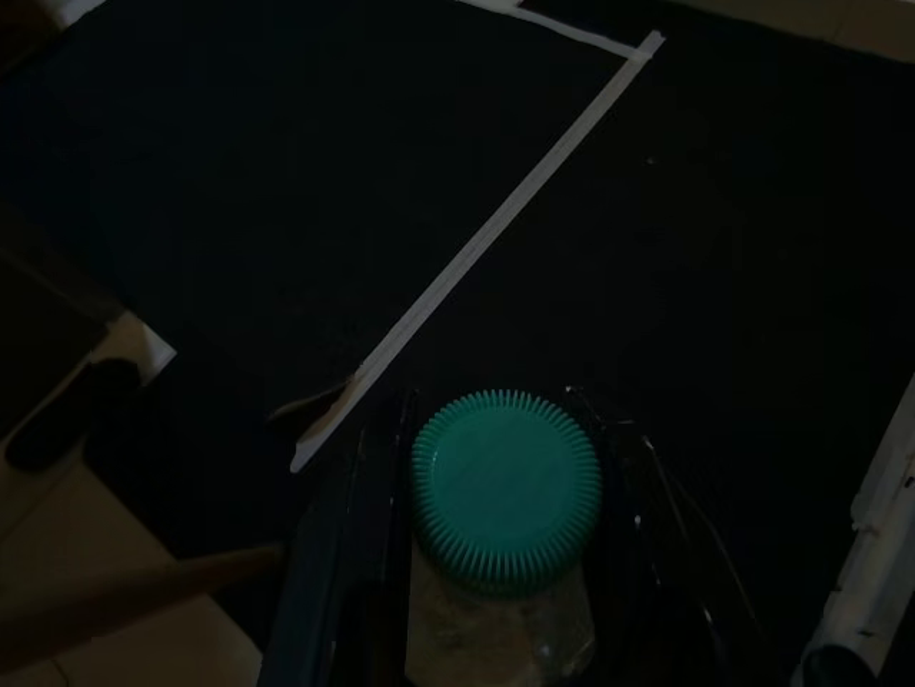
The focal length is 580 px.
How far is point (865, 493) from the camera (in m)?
0.725
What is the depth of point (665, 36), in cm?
116.1
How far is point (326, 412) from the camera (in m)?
0.884
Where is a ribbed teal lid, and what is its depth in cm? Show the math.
Position in the image: (506, 473)
Edges: (506, 391), (506, 594)
Size in pixels = 594 - 391 = 203 px
Real size ≈ 2.8 cm
Depth = focal length · real size / size in pixels = 580 · 2.8 / 203 = 8.0 cm
